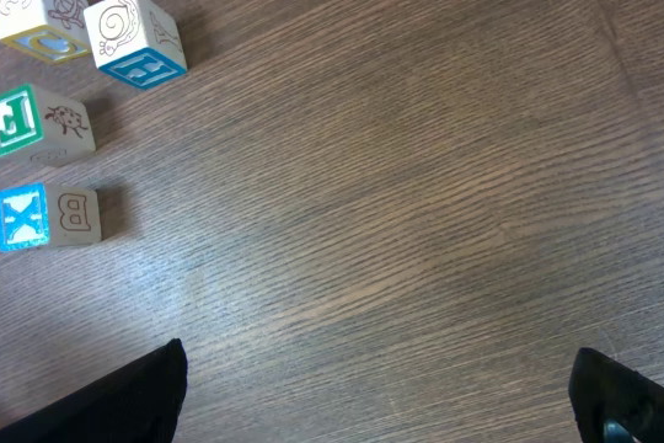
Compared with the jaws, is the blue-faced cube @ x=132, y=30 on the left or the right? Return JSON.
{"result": "left"}
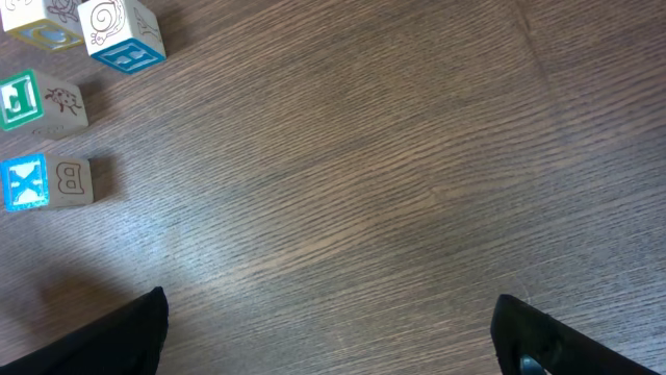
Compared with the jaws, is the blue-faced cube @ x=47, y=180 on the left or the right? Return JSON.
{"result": "left"}
